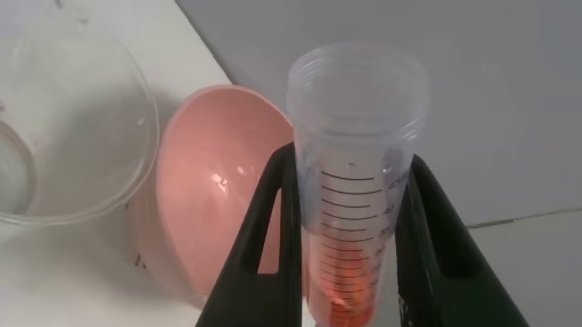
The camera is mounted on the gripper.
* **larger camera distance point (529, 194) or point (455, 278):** Point (529, 194).
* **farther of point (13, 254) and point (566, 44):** Point (566, 44).
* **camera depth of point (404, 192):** 108 millimeters.
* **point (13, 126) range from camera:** 206 millimeters.
